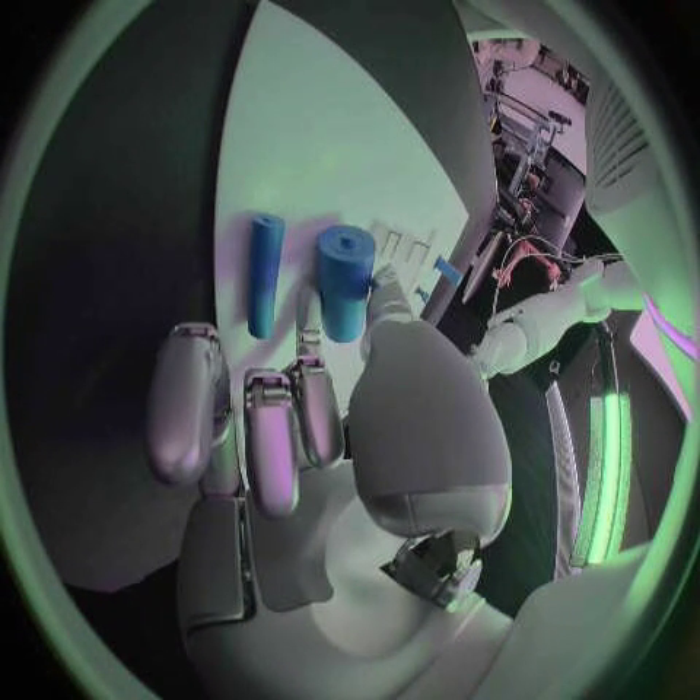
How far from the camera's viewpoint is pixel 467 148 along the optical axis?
0.166 m

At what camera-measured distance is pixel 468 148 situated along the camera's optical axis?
0.169m

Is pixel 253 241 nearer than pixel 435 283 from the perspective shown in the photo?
Yes

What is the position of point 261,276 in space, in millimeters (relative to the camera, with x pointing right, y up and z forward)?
(-36, 25, 78)

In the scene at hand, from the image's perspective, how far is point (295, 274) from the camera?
11.1 cm

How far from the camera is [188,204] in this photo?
54 mm

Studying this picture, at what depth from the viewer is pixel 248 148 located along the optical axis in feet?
0.182

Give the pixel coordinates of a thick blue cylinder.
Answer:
(344,282)

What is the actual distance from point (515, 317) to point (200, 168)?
526 mm

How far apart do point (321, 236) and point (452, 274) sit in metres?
0.226

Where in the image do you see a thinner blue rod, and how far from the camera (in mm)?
(264, 271), 77 mm

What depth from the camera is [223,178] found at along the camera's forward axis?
2.19 inches

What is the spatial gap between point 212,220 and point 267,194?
0.084 feet

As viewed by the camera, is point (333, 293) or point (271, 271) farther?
point (333, 293)

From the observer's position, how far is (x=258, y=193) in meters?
0.069

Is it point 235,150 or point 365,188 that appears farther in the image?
point 365,188

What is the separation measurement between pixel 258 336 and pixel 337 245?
0.189 feet

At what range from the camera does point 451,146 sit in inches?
5.68

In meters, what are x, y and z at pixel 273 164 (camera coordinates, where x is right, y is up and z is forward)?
(-0.031, 0.062, 0.066)
